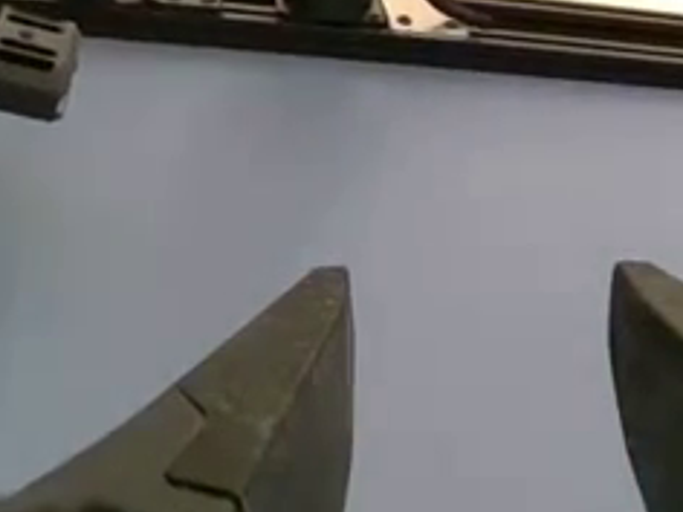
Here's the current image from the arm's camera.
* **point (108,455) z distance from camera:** 6.7cm
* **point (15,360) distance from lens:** 35.9cm
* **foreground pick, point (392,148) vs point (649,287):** point (649,287)
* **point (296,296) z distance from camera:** 9.8cm
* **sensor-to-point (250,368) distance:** 8.0cm
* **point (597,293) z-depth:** 44.0cm
